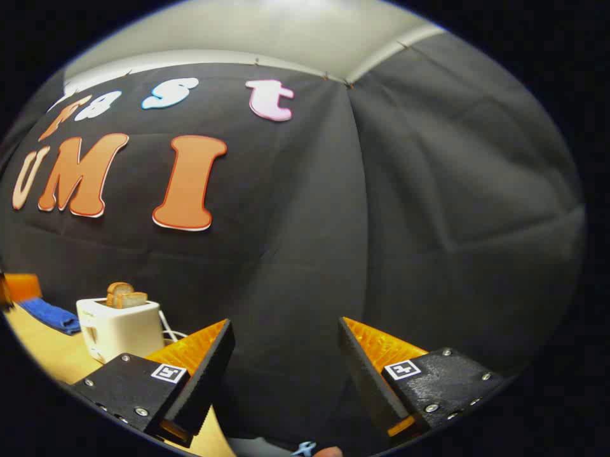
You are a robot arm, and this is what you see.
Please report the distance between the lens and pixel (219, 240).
490 mm.
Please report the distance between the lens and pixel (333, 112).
665 mm.
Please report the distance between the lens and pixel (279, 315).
487 mm.
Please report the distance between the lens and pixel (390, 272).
517 mm.
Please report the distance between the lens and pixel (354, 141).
616 mm.
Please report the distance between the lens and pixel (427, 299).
460 mm.
